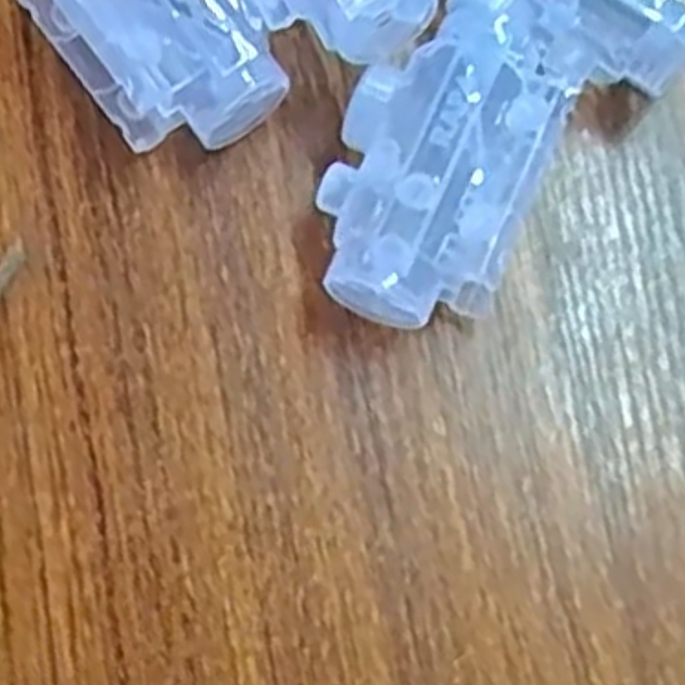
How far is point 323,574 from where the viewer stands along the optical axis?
25.4cm

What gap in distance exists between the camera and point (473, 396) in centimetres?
26.5

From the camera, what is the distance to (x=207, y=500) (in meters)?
0.255

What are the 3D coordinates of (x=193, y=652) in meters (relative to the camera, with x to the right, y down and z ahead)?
(-0.033, 0.068, 0.248)

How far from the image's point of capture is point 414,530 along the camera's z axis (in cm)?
25.7

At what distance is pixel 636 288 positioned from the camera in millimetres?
273

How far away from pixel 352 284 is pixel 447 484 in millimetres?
51

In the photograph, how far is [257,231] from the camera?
0.268 metres

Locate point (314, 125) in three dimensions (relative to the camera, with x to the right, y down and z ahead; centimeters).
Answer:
(-0.7, -5.1, 27.3)

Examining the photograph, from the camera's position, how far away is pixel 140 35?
0.246 metres

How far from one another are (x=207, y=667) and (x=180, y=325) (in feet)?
0.252

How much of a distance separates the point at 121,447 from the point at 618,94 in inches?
5.77

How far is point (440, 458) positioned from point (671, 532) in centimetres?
5.4

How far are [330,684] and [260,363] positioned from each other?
7.3 cm

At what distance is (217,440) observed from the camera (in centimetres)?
25.8

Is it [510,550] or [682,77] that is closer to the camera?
[510,550]

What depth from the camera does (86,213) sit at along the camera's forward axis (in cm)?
26.5

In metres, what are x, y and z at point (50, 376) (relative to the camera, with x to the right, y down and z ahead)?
(-0.066, 0.008, 0.257)

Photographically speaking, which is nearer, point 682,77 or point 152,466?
point 152,466

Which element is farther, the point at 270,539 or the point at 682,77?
the point at 682,77

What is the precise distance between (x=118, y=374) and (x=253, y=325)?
0.108 feet
